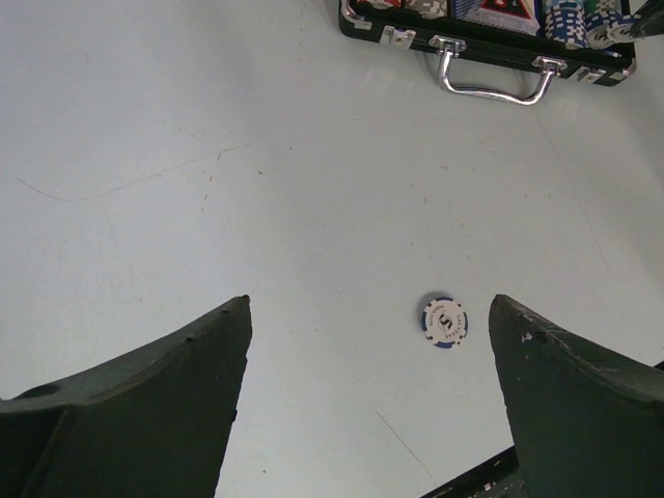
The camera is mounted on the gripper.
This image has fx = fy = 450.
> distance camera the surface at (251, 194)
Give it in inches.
14.4 inches.
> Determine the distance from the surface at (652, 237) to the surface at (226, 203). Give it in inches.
16.1 inches.
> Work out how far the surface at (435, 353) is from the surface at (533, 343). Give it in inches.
10.6 inches.
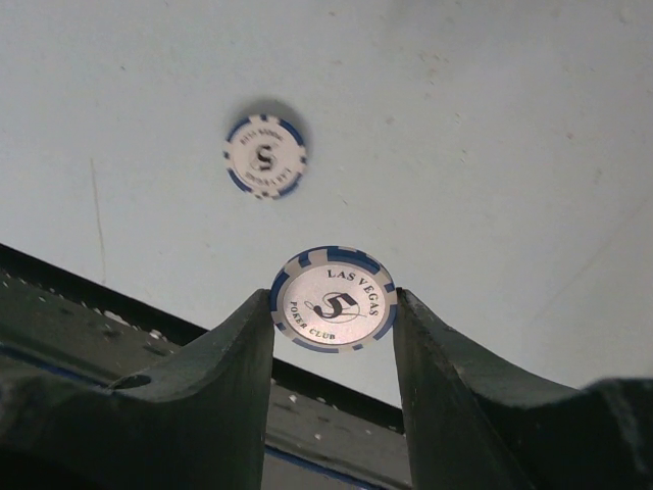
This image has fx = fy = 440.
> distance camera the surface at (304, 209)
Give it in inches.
9.1 inches.
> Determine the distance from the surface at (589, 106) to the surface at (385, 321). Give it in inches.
5.9 inches.
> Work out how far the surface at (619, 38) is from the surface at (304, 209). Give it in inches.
6.4 inches.
